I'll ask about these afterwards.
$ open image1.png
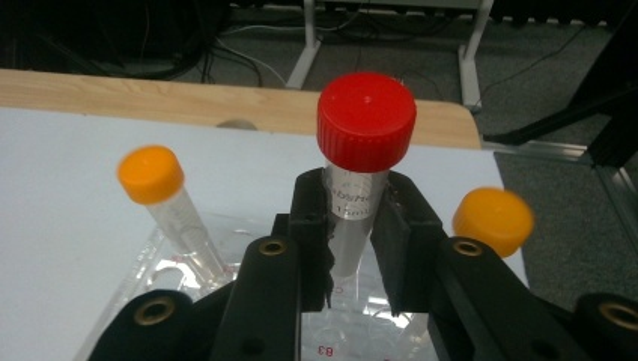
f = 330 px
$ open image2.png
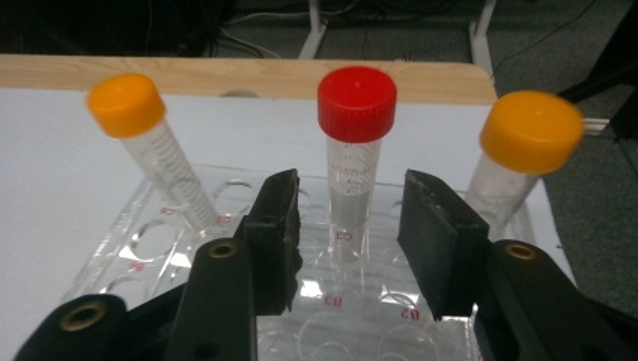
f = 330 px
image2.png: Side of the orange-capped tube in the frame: right.
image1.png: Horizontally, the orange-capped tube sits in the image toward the left.
